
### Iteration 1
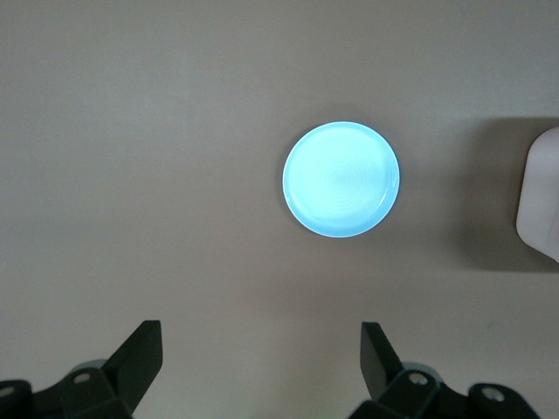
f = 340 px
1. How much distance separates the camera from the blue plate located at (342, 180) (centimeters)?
55.5

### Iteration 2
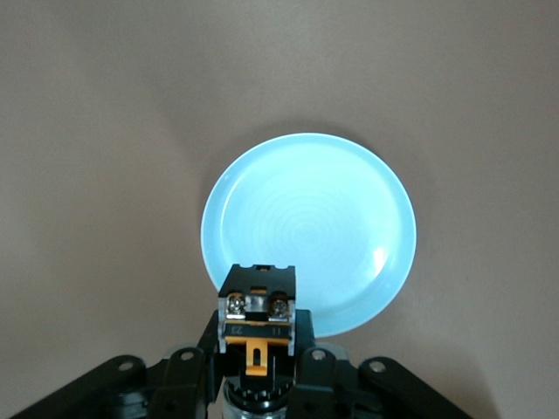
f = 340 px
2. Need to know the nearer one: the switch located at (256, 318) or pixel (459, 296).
switch located at (256, 318)
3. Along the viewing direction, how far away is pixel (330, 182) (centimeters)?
29.5
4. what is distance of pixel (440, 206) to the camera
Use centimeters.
30.1
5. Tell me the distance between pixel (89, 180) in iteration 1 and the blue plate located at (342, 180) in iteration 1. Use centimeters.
42.7
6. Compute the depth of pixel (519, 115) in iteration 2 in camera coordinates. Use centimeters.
27.9
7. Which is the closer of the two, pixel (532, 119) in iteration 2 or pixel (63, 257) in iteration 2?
pixel (532, 119) in iteration 2
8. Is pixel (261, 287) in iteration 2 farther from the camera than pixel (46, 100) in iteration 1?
no
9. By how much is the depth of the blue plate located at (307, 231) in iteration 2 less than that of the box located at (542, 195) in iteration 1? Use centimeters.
17.7
